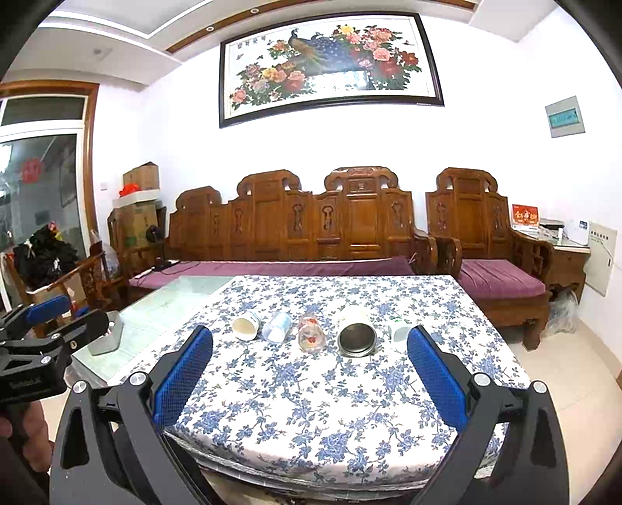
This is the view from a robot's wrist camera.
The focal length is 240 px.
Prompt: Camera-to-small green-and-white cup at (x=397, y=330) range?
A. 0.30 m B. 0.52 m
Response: B.

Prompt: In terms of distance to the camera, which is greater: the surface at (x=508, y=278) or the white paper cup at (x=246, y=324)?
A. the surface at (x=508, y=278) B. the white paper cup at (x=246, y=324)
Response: A.

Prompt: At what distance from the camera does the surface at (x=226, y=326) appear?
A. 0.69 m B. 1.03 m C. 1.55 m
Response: A.

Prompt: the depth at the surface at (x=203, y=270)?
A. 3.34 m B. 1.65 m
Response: B.

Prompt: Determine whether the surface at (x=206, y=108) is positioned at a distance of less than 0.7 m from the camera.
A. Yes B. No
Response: B.

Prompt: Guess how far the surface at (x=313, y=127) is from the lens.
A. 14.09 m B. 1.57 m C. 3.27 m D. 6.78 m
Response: B.

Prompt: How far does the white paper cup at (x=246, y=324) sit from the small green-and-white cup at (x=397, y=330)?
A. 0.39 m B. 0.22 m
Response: A.

